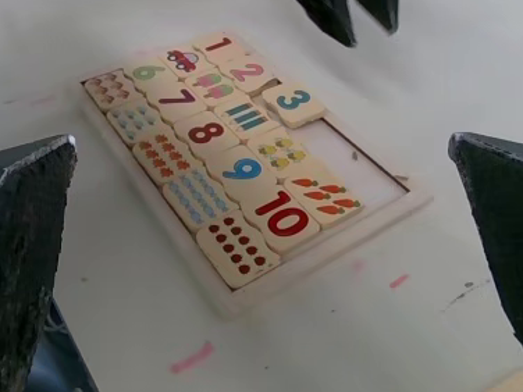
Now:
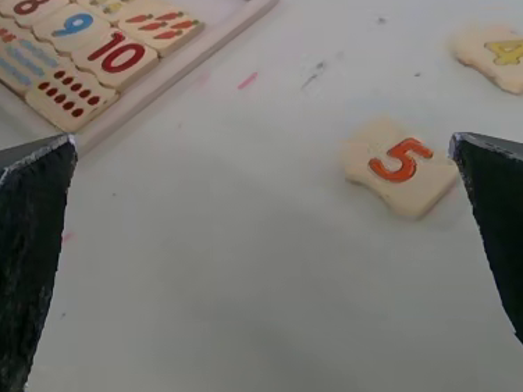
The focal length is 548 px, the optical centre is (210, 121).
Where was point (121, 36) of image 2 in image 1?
[287, 197]
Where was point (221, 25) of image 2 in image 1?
[379, 213]
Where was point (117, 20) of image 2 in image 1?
[284, 177]
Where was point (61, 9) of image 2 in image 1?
[232, 148]
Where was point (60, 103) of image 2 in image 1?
[228, 253]
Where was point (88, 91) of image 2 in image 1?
[254, 248]
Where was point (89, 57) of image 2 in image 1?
[257, 211]
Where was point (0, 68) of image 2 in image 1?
[174, 197]
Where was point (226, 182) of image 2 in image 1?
[374, 388]
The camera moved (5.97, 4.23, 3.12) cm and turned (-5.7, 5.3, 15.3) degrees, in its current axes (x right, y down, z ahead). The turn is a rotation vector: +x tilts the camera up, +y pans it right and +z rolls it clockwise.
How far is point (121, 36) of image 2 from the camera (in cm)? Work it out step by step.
Same point in image 1: (287, 197)
Lens distortion: small
Without the rotation = (287, 197) rotated by (5.7, -5.3, -15.3) degrees = (246, 126)
Shift in x = 246 - 121 = 125 px
Pixels from centre = 246 - 210 = 36 px
Depth = (focal length * move right - pixels from centre * move ahead) / shift = (548 * 5.97 - 36 * 3.12) / 125 = (3271.56 - 112.32) / 125 = 3159.24 / 125 = 25.3 cm
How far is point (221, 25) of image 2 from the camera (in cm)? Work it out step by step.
Same point in image 1: (379, 213)
Lens distortion: small
Without the rotation = (379, 213) rotated by (5.7, -5.3, -15.3) degrees = (335, 117)
Shift in x = 335 - 221 = 114 px
Pixels from centre = 335 - 210 = 125 px
Depth = (focal length * move right - pixels from centre * move ahead) / shift = (548 * 5.97 - 125 * 3.12) / 114 = (3271.56 - 390) / 114 = 2881.56 / 114 = 25.3 cm
